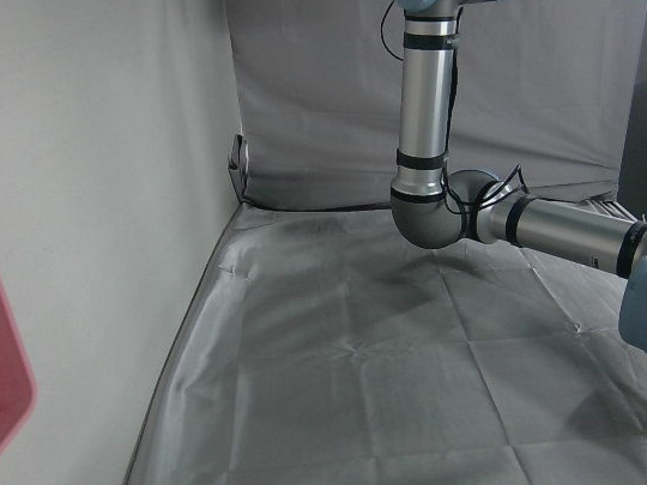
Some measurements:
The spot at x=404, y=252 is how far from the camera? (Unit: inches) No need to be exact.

46 inches

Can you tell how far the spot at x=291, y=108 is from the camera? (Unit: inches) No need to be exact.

52 inches

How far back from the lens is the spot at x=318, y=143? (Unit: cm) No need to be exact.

135 centimetres

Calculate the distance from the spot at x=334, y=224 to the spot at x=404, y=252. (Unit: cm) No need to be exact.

19 centimetres

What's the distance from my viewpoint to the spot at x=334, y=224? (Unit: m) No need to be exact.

1.26 metres

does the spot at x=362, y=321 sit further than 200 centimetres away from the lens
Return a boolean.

false

